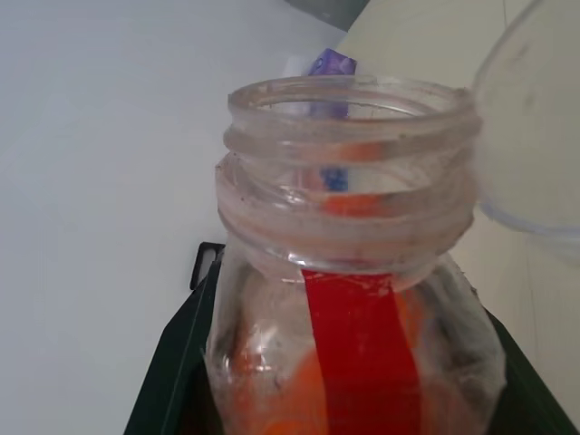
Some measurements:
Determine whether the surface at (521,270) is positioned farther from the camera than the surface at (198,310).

Yes.

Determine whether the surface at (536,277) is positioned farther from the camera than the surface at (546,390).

Yes.

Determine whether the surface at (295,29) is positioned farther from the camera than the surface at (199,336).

Yes.

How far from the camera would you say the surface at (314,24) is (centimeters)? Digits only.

79.0

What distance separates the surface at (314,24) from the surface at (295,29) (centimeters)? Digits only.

5.2

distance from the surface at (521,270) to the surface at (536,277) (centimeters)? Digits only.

1.0

